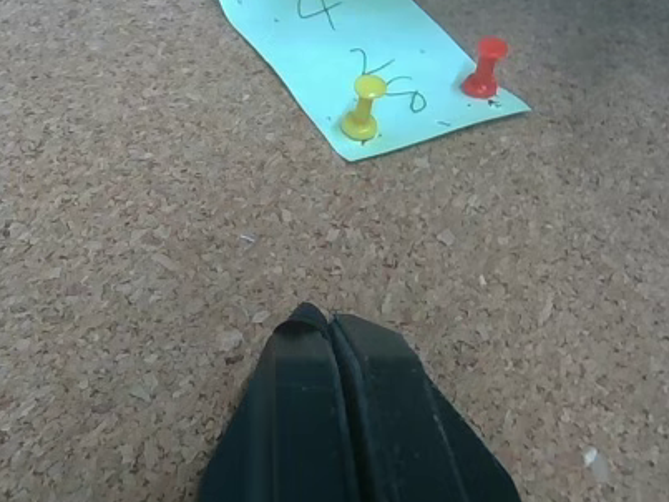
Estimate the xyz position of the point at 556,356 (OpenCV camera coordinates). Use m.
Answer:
(0.037, 0.018, 0.113)

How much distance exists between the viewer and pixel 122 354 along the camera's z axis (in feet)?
0.322

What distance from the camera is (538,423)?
10.4 cm

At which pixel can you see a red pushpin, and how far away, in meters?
[482,65], 0.157 meters

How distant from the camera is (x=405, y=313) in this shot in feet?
0.373

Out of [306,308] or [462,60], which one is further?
[462,60]

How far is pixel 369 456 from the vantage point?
0.066 m

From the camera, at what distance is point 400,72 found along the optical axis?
0.532ft

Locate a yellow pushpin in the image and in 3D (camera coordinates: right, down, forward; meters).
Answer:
(361, 105), at (0.005, -0.031, 0.141)

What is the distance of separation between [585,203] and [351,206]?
0.050m

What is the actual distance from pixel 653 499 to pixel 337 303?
5.6cm

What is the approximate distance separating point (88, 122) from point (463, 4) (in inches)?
4.48

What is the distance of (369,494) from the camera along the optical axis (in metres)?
0.062

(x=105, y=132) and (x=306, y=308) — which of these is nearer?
(x=306, y=308)

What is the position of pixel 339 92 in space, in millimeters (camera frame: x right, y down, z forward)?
(1, -36, 153)

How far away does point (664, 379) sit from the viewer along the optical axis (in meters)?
0.114

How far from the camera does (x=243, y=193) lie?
12.6 centimetres

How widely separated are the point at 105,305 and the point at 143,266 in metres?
0.010

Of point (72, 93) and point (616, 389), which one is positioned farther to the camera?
point (72, 93)
